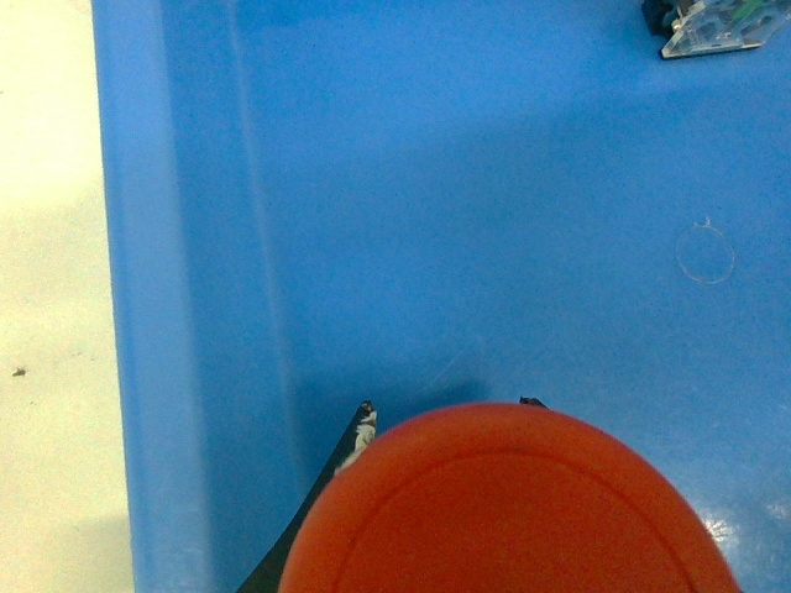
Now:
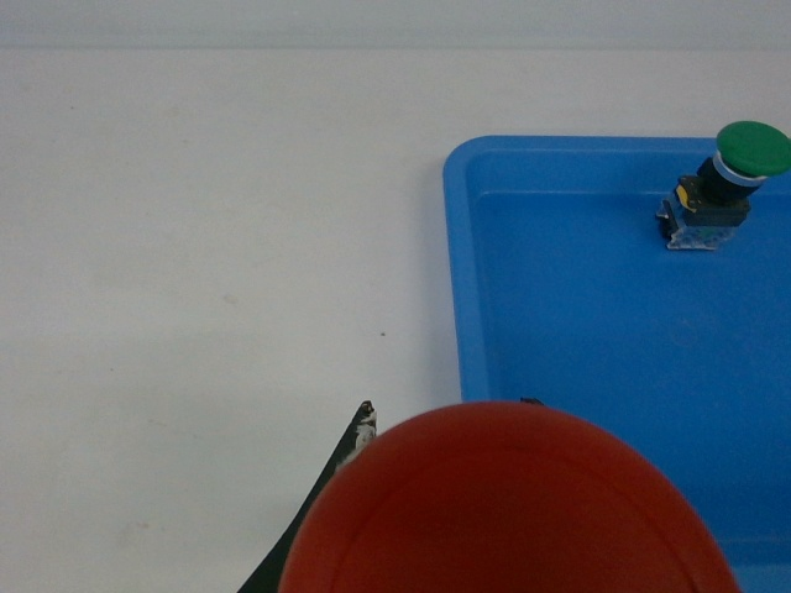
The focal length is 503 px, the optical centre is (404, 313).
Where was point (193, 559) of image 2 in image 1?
out of view
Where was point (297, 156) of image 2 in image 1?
out of view
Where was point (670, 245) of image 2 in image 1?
[669, 49]
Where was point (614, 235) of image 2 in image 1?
[551, 41]
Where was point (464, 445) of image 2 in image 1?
on the gripper
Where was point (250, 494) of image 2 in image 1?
out of view
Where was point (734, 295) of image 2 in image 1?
out of view
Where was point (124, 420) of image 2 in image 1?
out of view
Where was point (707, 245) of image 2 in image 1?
[750, 37]
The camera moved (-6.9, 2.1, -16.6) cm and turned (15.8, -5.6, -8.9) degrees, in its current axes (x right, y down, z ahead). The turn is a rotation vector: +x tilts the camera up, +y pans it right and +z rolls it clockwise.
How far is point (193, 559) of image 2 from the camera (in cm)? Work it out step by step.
Same point in image 1: out of view, so can't triangulate
Depth ≈ 22.5 cm
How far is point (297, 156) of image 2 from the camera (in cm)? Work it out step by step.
Same point in image 1: out of view, so can't triangulate
Depth ≈ 35.0 cm
